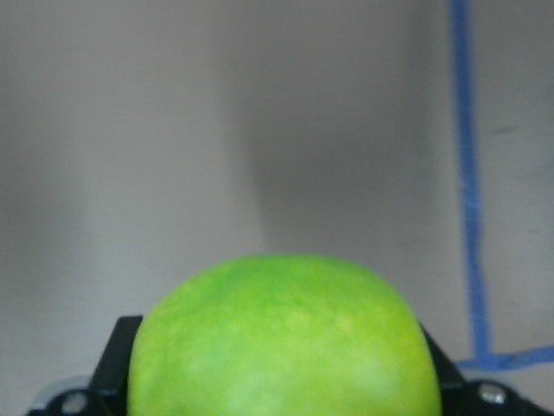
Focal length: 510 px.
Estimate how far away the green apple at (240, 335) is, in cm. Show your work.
Real size ≈ 7.3 cm
Edge pixels: (137, 335), (422, 335)
Size in the image = 422 - 137 = 285 px
Distance = focal length * real size / size in the image = 510 * 7.3 / 285 = 13.1 cm
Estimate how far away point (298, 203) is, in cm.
25.2
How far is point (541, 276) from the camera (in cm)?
26.0
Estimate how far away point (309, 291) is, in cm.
13.6
